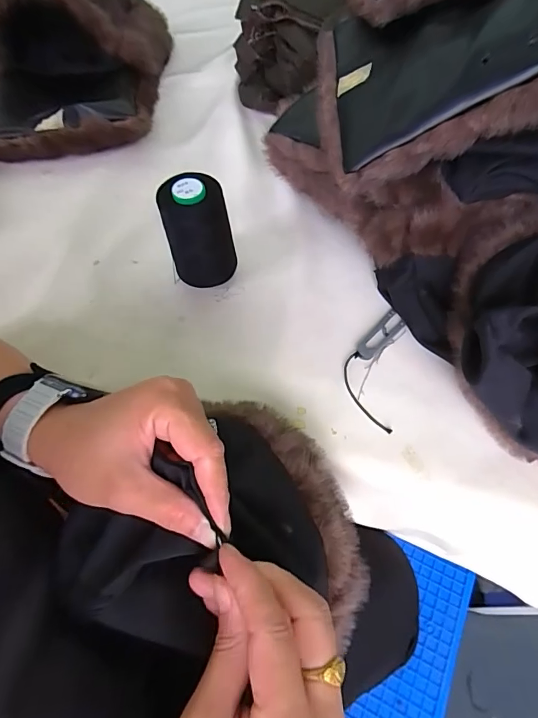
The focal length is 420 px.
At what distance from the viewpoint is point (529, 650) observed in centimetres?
106.6

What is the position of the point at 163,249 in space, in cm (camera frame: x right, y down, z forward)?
(-11.5, -12.3, 47.4)

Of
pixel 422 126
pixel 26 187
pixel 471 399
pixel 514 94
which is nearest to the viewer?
pixel 514 94

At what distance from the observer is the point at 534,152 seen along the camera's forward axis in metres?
0.320

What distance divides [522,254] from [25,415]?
1.159ft

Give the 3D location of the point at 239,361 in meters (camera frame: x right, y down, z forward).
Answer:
(-0.026, 0.000, 0.414)

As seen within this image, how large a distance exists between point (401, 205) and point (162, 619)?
366 mm

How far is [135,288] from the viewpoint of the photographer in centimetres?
46.3

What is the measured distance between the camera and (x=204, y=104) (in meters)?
0.636

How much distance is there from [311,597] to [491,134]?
1.025 feet

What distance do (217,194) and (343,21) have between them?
24.0 centimetres

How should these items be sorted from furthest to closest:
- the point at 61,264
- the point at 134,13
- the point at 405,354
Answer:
1. the point at 134,13
2. the point at 61,264
3. the point at 405,354

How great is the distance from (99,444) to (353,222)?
32.5 centimetres

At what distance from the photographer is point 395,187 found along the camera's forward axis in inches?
14.94

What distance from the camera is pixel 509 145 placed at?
0.323 metres

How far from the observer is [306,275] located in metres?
0.462

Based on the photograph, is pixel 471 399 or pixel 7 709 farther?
pixel 471 399

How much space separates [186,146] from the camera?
58.6 cm

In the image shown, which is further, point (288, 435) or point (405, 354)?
point (405, 354)

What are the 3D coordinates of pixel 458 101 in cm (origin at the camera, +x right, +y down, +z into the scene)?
(13.6, -18.5, 27.7)

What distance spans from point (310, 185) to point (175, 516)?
36.3 centimetres

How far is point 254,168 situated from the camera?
561mm

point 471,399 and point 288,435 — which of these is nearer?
point 288,435
